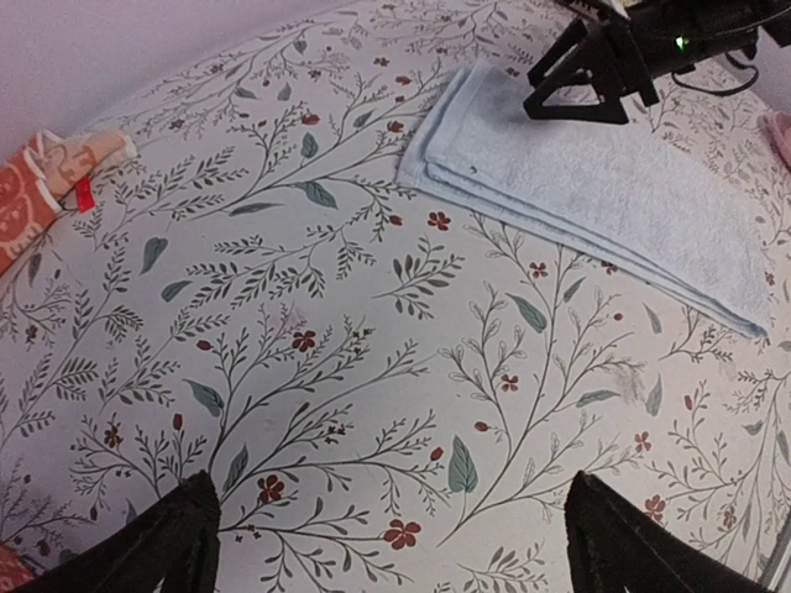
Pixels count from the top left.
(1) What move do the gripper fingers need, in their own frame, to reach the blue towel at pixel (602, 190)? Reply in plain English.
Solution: 17.7 cm to the right, 2.6 cm up and 26.4 cm forward, gripper frame.
